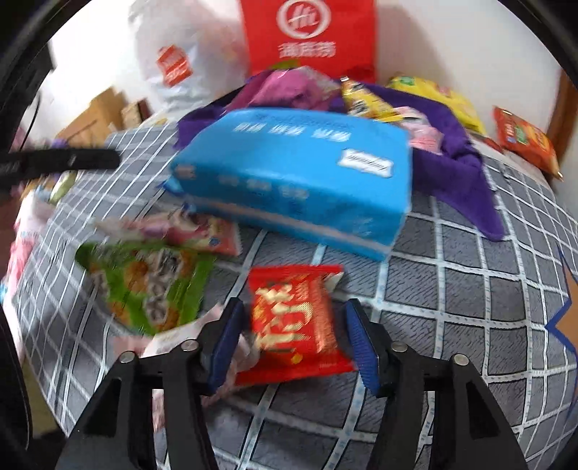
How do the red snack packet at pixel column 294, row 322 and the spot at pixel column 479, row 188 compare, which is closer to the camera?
the red snack packet at pixel column 294, row 322
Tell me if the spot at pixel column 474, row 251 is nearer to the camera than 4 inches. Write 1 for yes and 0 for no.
0
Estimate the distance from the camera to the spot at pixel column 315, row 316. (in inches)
about 3.9 inches
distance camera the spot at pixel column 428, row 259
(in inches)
about 5.2 inches
